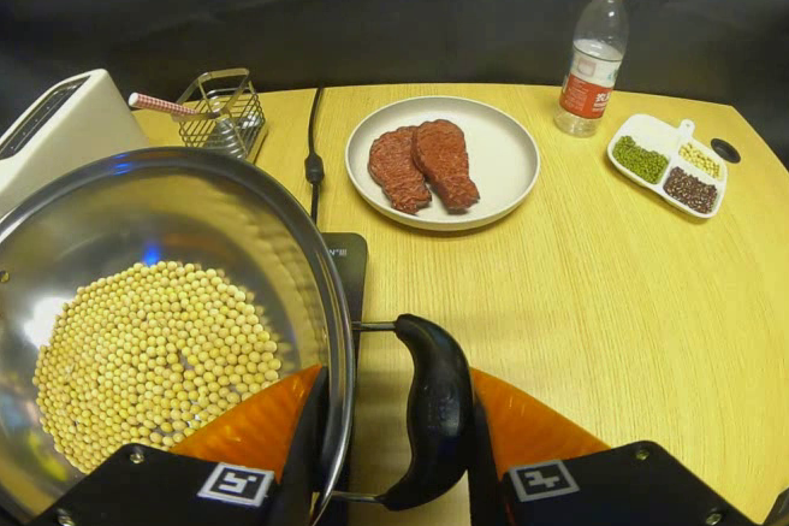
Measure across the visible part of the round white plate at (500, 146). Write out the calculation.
Real span ~ 20.7 cm
Edges: (346, 163), (539, 163)
Span in the image = 539 - 346 = 193 px
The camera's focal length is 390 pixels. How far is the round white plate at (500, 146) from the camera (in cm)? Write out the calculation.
Depth = focal length * real span / span in the image = 390 * 20.7 / 193 = 41.8 cm
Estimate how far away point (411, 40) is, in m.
0.493
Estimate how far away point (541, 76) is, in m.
0.524
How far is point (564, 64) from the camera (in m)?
0.501
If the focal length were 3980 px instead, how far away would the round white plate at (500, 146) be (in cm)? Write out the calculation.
Depth = focal length * real span / span in the image = 3980 * 20.7 / 193 = 426.9 cm
